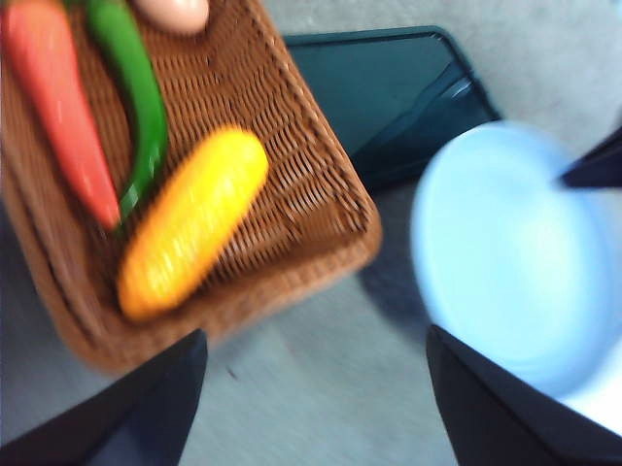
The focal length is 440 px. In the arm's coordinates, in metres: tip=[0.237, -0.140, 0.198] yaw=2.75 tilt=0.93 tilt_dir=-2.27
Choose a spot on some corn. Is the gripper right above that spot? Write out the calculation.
Corn: pixel (204, 201)
Where the gripper would land: (209, 418)
Offset right in the picture ≈ -0.028 m
Offset up in the picture ≈ 0.110 m
Picture right, in the arm's axes = (cos(yaw), sin(yaw)) = (cos(2.75), sin(2.75)) = (-0.924, 0.382)
Picture up, in the arm's axes = (-sin(yaw), cos(yaw)) = (-0.382, -0.924)
Move = offset right · picture right + offset up · picture up = -0.028 · (-0.924, 0.382) + 0.110 · (-0.382, -0.924) = (-0.016, -0.112) m
New position = tip + move = (0.237, -0.140) + (-0.016, -0.112) = (0.221, -0.252) m
Distance to move = √((-0.016)² + (-0.112)²) = 0.113 m
Lined up (within 0.02 m)? 0.113 ≥ 0.02, so no
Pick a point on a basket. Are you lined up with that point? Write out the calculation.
Basket: pixel (309, 232)
Where the gripper would land: (209, 418)
Offset right in the picture ≈ 0.052 m
Offset up in the picture ≈ 0.125 m
Picture right, in the arm's axes = (cos(yaw), sin(yaw)) = (cos(2.75), sin(2.75)) = (-0.924, 0.382)
Picture up, in the arm's axes = (-sin(yaw), cos(yaw)) = (-0.382, -0.924)
Move = offset right · picture right + offset up · picture up = 0.052 · (-0.924, 0.382) + 0.125 · (-0.382, -0.924) = (-0.096, -0.096) m
New position = tip + move = (0.237, -0.140) + (-0.096, -0.096) = (0.141, -0.236) m
Distance to move = √((-0.096)² + (-0.096)²) = 0.136 m
Lined up (within 0.02 m)? 0.136 ≥ 0.02, so no
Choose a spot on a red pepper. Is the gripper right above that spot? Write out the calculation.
Red pepper: pixel (37, 41)
Where the gripper would land: (209, 418)
Offset right in the picture ≈ -0.136 m
Offset up in the picture ≈ 0.191 m
Picture right, in the arm's axes = (cos(yaw), sin(yaw)) = (cos(2.75), sin(2.75)) = (-0.924, 0.382)
Picture up, in the arm's axes = (-sin(yaw), cos(yaw)) = (-0.382, -0.924)
Move = offset right · picture right + offset up · picture up = -0.136 · (-0.924, 0.382) + 0.191 · (-0.382, -0.924) = (0.053, -0.228) m
New position = tip + move = (0.237, -0.140) + (0.053, -0.228) = (0.290, -0.368) m
Distance to move = √(0.053² + (-0.228)²) = 0.234 m
Lined up (within 0.02 m)? 0.234 ≥ 0.02, so no
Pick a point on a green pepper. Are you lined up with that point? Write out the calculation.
Green pepper: pixel (111, 23)
Where the gripper would land: (209, 418)
Offset right in the picture ≈ -0.104 m
Offset up in the picture ≈ 0.233 m
Picture right, in the arm's axes = (cos(yaw), sin(yaw)) = (cos(2.75), sin(2.75)) = (-0.924, 0.382)
Picture up, in the arm's axes = (-sin(yaw), cos(yaw)) = (-0.382, -0.924)
Move = offset right · picture right + offset up · picture up = -0.104 · (-0.924, 0.382) + 0.233 · (-0.382, -0.924) = (0.007, -0.255) m
New position = tip + move = (0.237, -0.140) + (0.007, -0.255) = (0.244, -0.395) m
Distance to move = √(0.007² + (-0.255)²) = 0.255 m
Lined up (within 0.02 m)? 0.255 ≥ 0.02, so no
